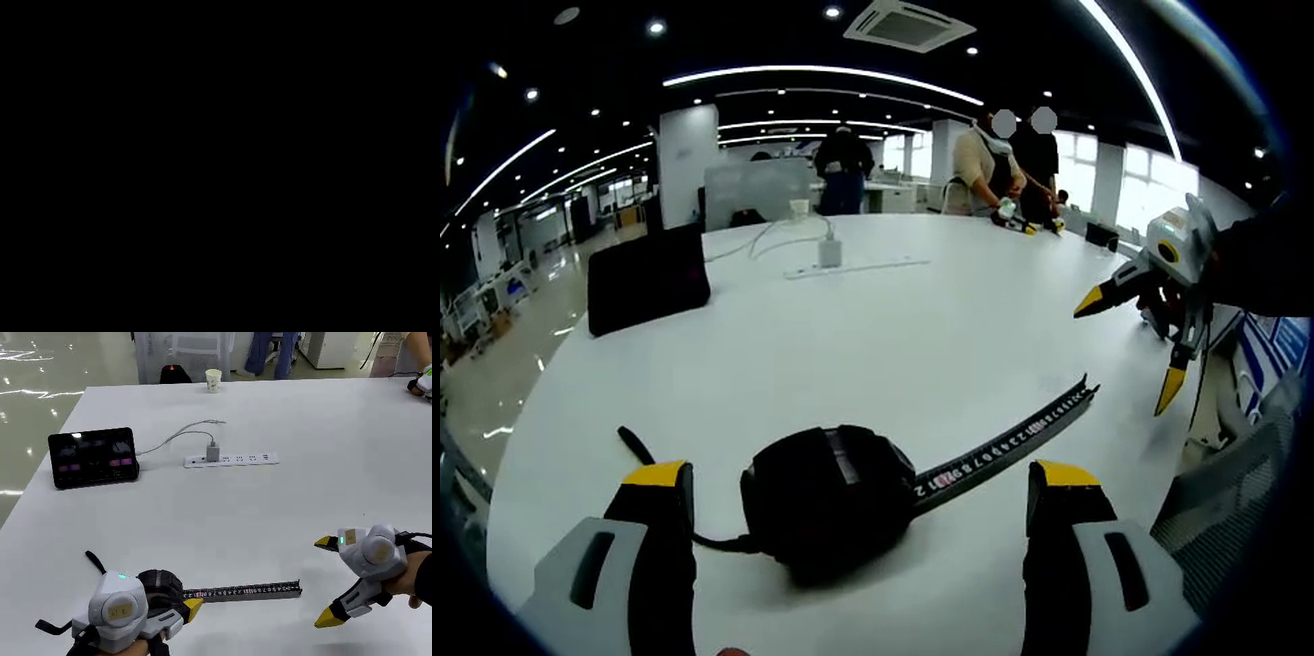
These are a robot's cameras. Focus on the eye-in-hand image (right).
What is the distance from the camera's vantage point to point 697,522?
14.0 centimetres

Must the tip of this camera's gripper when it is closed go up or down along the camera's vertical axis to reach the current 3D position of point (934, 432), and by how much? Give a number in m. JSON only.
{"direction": "down", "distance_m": 0.025}

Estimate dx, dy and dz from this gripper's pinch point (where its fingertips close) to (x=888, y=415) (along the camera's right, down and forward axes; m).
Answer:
(0.011, 0.013, 0.131)

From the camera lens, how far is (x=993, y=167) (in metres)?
1.299

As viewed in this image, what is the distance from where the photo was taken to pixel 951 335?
0.360 meters

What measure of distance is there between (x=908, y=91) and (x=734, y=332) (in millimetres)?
5704

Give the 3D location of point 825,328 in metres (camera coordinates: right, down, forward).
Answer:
(-0.057, -0.006, 0.360)

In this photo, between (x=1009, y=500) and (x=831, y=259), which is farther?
(x=831, y=259)

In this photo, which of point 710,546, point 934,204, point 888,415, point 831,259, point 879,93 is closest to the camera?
point 710,546

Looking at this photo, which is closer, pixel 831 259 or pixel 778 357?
pixel 778 357

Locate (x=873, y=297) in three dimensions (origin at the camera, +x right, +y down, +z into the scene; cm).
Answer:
(0.3, -5.6, 44.5)

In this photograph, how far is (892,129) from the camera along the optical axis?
5406mm

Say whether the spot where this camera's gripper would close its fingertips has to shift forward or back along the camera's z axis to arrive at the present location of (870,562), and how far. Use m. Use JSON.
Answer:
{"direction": "forward", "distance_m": 0.020}

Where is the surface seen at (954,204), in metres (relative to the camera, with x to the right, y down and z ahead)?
(0.461, -0.720, 1.458)

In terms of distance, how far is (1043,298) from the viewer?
1.602ft

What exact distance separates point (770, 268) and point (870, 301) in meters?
0.242

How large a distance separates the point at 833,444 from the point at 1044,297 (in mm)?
532

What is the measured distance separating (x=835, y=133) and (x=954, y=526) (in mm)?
3123

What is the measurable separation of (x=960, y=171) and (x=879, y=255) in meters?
1.084

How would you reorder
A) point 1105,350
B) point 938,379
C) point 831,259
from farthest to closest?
point 831,259, point 1105,350, point 938,379

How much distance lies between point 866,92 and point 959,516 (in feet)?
18.403

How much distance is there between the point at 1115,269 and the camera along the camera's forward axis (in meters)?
0.816

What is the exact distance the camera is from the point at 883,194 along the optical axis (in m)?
3.248

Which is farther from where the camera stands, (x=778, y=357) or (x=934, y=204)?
(x=934, y=204)

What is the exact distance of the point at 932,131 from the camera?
207.97 inches

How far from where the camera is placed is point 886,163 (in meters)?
5.806

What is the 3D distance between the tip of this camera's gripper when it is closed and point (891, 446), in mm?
16
